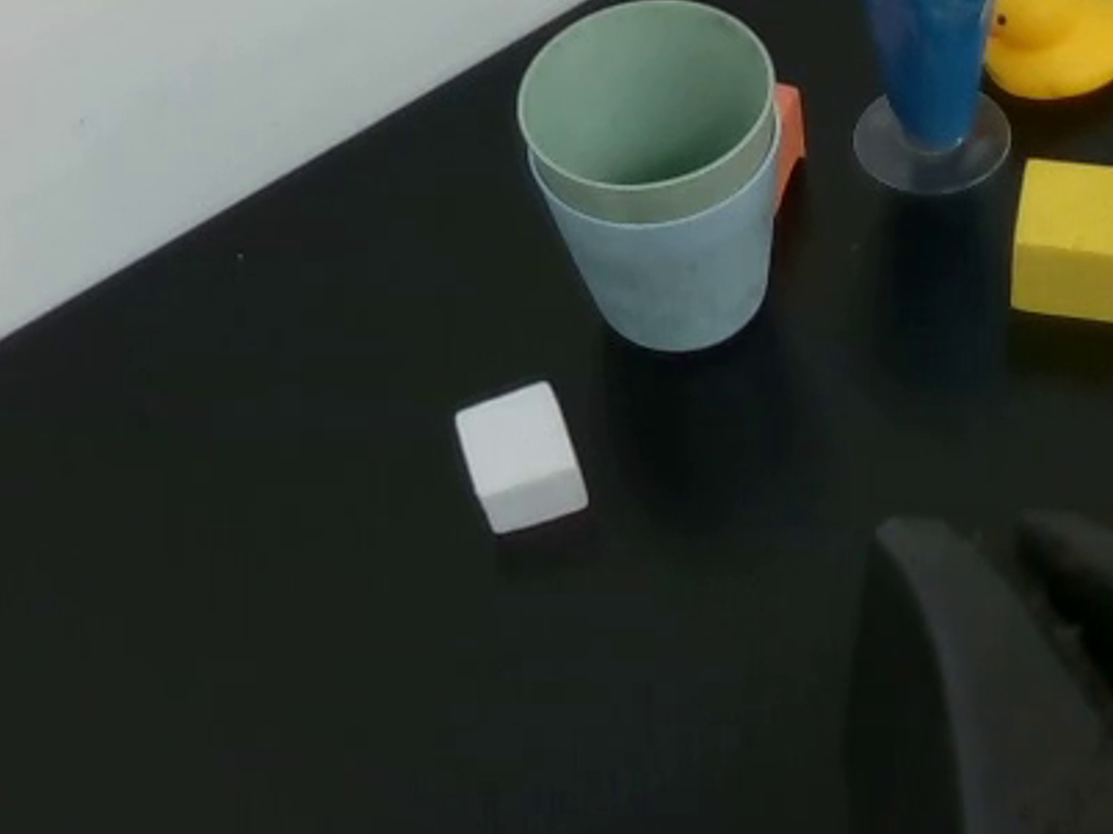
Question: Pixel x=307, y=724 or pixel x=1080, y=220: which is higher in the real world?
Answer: pixel x=1080, y=220

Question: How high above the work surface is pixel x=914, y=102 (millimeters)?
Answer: 33 mm

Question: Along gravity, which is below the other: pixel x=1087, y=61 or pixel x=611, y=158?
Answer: pixel x=1087, y=61

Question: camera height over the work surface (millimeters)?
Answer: 480 mm

